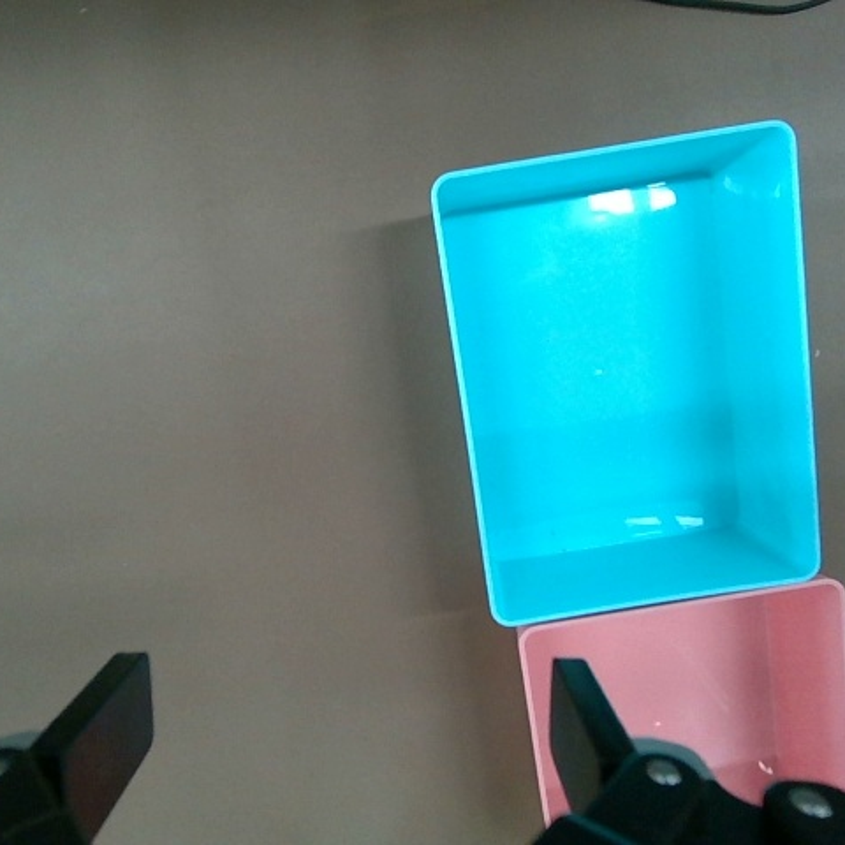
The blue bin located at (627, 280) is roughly 25 centimetres across.
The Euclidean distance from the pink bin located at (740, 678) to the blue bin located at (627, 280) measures 37 centimetres.
